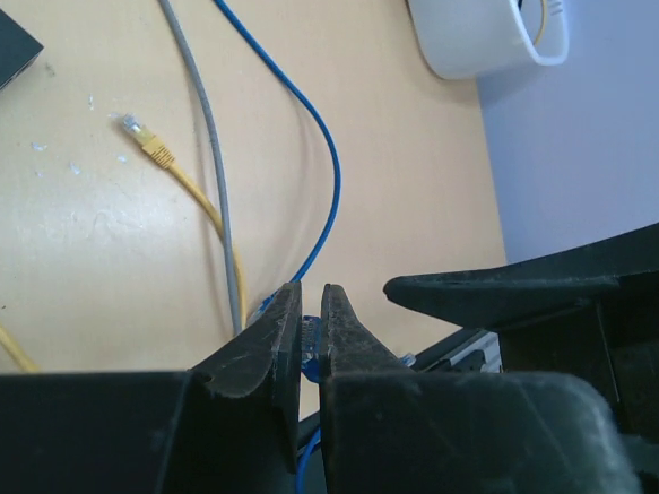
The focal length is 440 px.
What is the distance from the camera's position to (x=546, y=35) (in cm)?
71.3

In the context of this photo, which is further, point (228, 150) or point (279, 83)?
point (279, 83)

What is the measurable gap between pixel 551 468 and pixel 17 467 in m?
0.036

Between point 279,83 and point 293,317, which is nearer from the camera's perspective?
point 293,317

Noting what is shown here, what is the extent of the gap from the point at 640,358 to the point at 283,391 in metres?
0.153

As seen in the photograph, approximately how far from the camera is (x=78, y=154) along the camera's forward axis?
0.279m

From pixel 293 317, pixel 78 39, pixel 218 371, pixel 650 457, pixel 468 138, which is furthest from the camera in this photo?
pixel 468 138

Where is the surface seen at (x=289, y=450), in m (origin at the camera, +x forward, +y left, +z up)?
(0.093, 0.008, -0.043)

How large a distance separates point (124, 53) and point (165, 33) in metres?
0.042

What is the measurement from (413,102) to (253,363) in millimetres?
579

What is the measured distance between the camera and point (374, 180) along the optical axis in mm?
515

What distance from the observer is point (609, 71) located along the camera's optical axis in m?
0.683

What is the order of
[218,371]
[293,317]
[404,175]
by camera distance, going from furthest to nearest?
[404,175] > [293,317] > [218,371]

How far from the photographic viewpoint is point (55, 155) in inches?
10.61

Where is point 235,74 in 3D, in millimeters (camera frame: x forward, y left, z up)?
(381, 81, 150)

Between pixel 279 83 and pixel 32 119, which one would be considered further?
pixel 279 83

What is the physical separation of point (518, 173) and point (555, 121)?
0.344ft

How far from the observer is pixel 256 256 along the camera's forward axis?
14.77 inches

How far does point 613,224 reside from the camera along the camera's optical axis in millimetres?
711

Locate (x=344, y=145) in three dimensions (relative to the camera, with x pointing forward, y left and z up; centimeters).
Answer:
(48.1, -1.6, 11.1)

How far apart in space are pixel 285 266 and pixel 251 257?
0.038 metres

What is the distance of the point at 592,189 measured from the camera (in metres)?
0.723

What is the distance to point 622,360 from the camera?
0.170 metres
